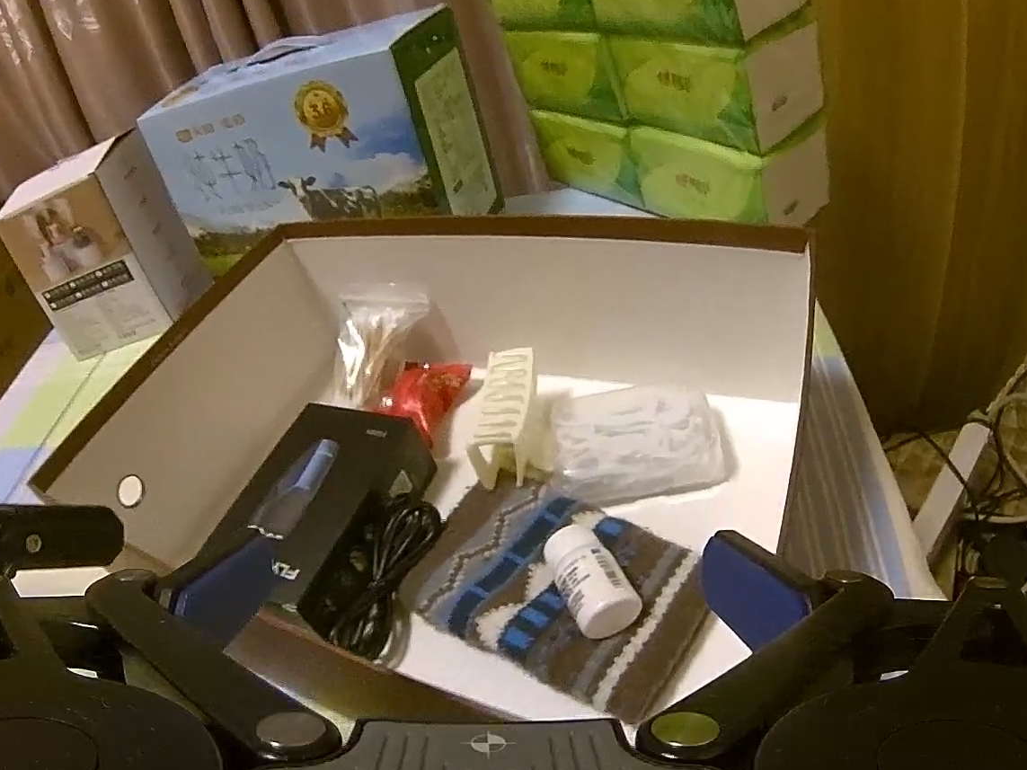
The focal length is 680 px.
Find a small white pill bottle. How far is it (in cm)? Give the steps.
Position in the image: (590, 582)
Edges: (563, 598), (617, 562)
Span in pixels = √((617 - 563)² + (598 - 562)²) = 65 px
Actual span ≈ 2.7 cm
Distance = focal length × actual span / span in pixels = 680 × 2.7 / 65 = 28.2 cm
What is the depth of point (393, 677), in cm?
17.3
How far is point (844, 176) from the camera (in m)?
0.588
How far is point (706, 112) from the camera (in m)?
0.428
